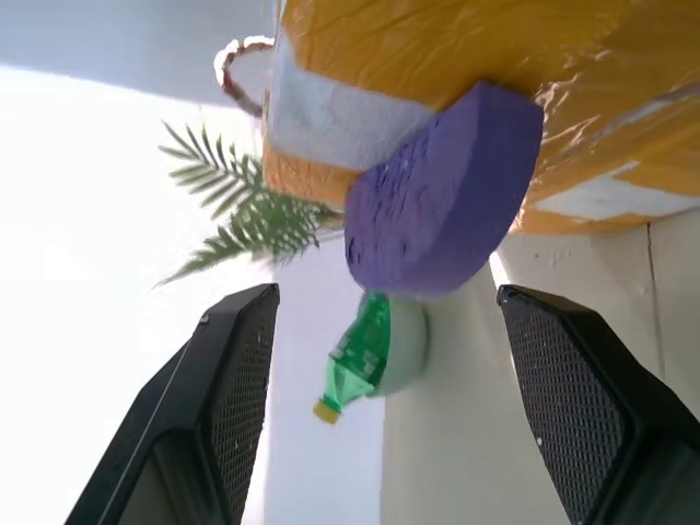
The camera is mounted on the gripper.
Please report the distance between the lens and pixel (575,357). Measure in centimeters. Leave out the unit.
7.3
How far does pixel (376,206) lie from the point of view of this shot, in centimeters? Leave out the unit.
11.0
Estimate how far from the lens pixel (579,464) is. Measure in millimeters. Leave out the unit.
71
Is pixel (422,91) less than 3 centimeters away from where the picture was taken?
Nope.
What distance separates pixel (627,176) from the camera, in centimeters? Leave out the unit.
12.5
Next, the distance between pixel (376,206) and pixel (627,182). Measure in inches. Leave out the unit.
3.2
